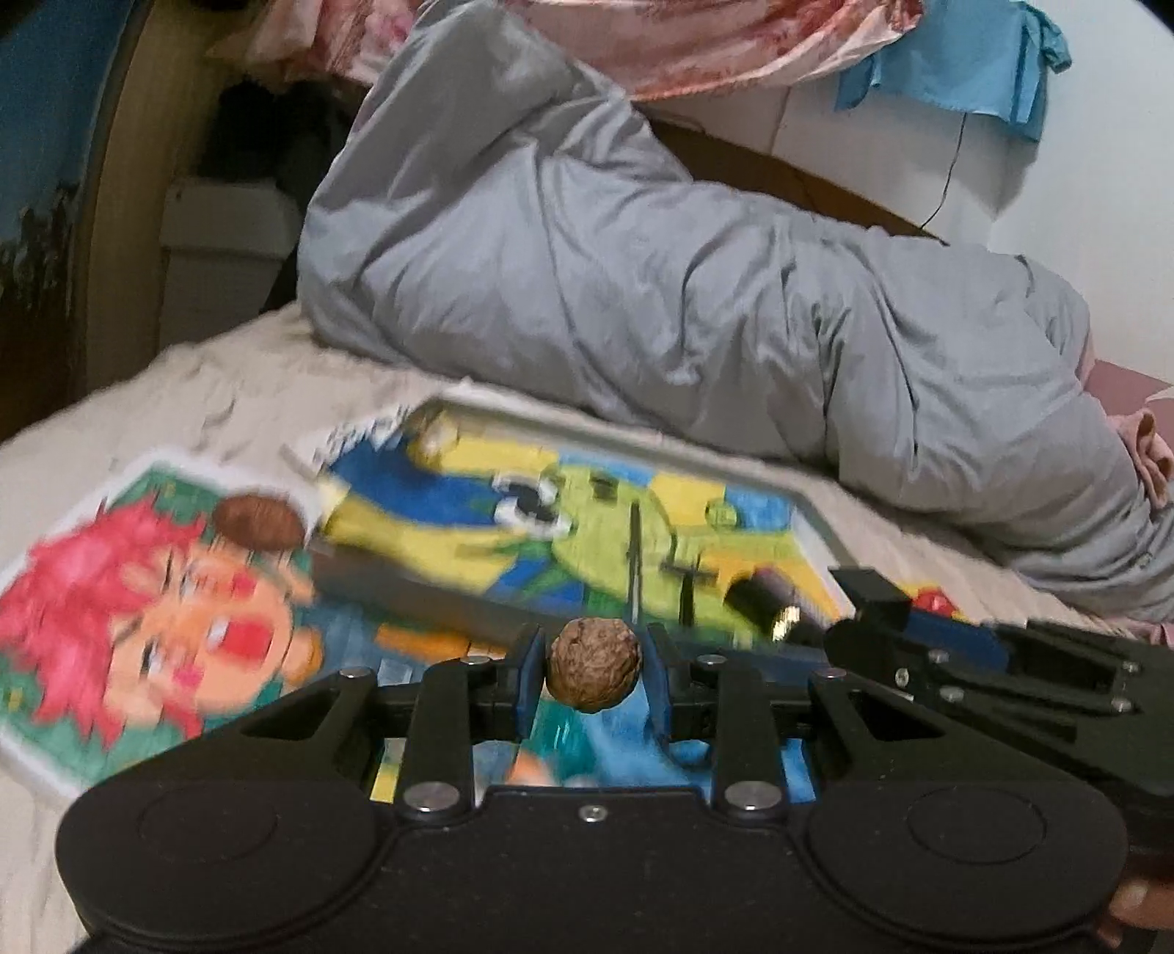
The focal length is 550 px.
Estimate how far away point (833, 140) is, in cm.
108.4
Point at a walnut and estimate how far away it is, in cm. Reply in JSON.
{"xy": [593, 667], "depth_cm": 14.0}
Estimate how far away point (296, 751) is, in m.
0.064
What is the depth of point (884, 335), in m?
0.590
